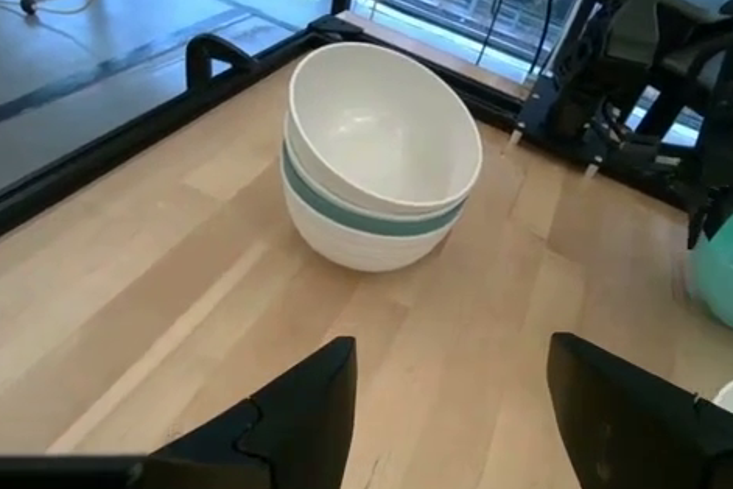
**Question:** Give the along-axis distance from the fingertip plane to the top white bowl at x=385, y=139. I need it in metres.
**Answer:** around 0.340 m

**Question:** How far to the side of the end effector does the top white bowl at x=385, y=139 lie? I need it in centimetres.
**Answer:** 2.2 cm to the left

